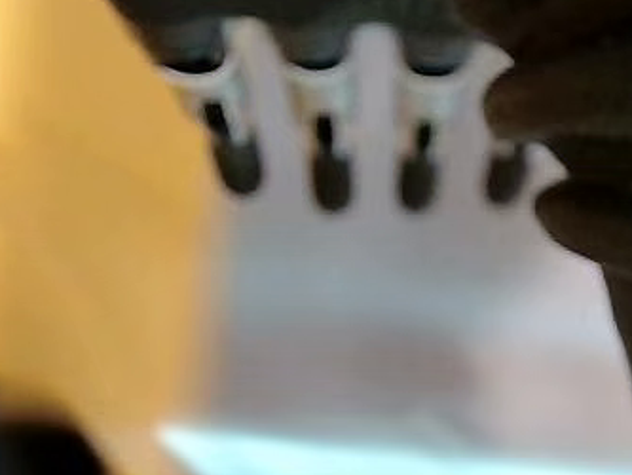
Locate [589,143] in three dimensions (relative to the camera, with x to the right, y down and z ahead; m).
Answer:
(0.030, -0.010, 0.064)

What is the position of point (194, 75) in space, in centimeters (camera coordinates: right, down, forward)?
(-2.5, -3.3, 13.0)

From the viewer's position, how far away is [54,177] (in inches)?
8.44

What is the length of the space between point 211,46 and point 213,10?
14 mm

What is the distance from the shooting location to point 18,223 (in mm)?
200

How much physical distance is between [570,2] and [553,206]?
2.3cm

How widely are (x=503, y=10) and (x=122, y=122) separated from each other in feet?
0.68

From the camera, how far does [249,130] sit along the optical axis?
152 mm

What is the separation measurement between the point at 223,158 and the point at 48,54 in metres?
0.09

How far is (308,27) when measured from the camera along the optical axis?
11.3 cm

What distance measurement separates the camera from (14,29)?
19.7cm

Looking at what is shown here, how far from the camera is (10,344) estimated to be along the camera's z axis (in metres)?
0.20

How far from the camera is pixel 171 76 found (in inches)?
5.22

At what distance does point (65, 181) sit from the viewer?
22.0 centimetres

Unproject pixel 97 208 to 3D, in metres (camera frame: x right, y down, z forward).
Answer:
(-0.085, -0.010, 0.237)

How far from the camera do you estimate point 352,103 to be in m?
0.16
